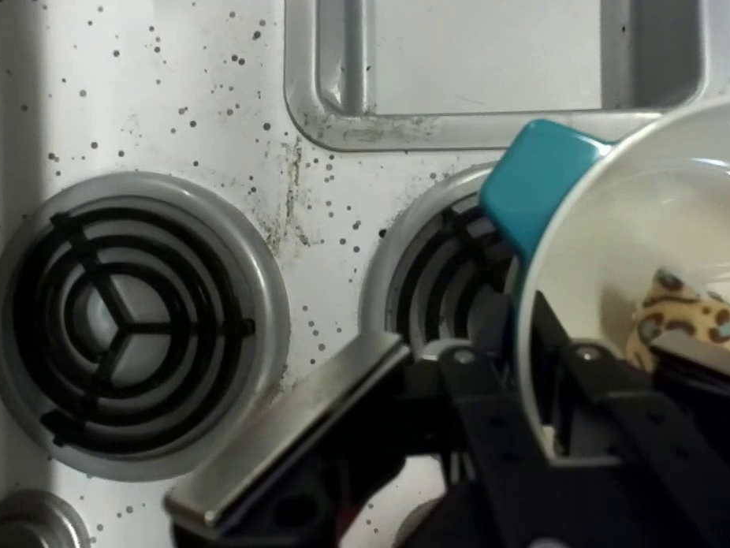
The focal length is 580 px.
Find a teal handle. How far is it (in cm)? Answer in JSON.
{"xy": [553, 152], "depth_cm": 15.7}
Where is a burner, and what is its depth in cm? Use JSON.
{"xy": [139, 306], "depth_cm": 26.7}
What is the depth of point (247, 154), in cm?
27.9
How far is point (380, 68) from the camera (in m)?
0.335
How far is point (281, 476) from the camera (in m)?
0.090
